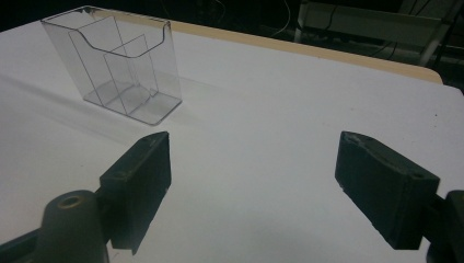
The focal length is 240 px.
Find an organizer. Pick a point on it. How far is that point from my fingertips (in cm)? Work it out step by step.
Where the fingertips would meet: at (250, 145), depth ≈ 11.2 cm
Organizer: at (112, 57), depth ≈ 22.8 cm
Forward = object depth − fingertip depth = 22.8 − 11.2 = 11.6 cm
Right of the fingertips ≈ -12.4 cm
Down from the fingertips ≈ -7.7 cm
Distance = √(forward² + right² + down²) = √(11.6² + (-12.4)² + (-7.7)²) = 18.6 cm
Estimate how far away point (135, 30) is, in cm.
27.2
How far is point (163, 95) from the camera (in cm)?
27.6
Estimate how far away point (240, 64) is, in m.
0.385
